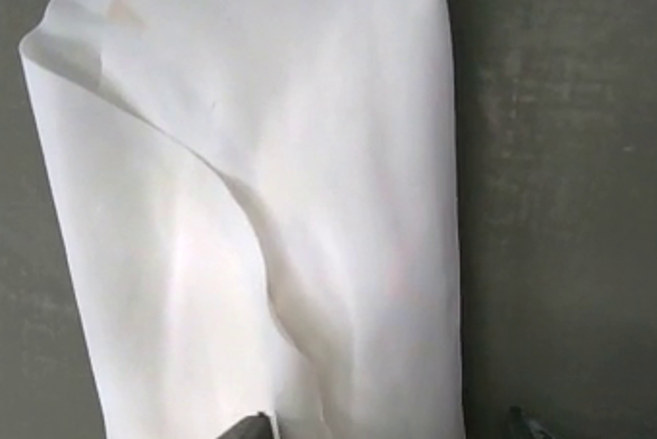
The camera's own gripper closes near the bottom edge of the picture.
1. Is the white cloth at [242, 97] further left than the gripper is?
yes
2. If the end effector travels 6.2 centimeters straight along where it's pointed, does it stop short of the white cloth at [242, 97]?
no
